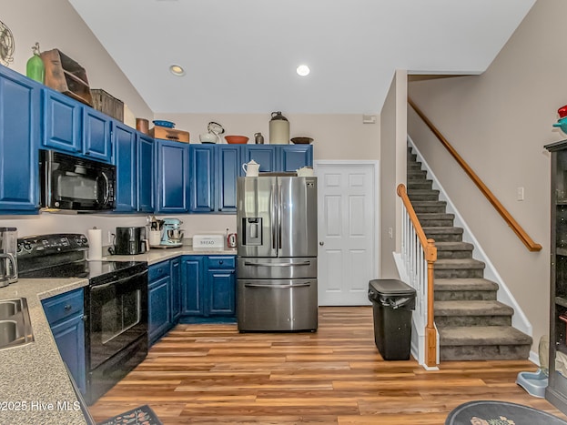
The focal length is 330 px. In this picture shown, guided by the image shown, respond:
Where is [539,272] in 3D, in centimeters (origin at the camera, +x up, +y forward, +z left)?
(-55, 308, -235)

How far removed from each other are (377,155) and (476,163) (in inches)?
49.3

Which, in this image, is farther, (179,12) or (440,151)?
(440,151)

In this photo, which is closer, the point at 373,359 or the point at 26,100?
the point at 26,100

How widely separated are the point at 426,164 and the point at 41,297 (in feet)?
16.9

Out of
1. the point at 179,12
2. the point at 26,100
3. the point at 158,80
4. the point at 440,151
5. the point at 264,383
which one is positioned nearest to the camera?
the point at 26,100

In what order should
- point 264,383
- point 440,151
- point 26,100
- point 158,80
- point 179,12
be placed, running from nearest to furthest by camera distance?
point 26,100, point 264,383, point 179,12, point 158,80, point 440,151

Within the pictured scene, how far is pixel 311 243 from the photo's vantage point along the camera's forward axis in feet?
12.6

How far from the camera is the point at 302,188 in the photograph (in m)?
3.83

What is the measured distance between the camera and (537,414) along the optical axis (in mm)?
2008

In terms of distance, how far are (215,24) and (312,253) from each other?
2.66 m

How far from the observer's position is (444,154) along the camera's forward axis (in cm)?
485

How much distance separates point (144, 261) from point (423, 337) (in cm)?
267

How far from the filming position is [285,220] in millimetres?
3826

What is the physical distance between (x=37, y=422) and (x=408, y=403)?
7.94 feet

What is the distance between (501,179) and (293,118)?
8.84 ft

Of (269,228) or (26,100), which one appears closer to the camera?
(26,100)

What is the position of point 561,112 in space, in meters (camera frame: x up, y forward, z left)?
(0.73, 2.43, -2.02)

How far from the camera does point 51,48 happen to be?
3027 mm

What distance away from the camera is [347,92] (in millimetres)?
4363

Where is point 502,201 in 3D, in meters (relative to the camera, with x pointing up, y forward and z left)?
(0.12, 3.62, -2.37)

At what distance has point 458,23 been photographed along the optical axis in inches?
134

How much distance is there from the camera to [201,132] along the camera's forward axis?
480 centimetres
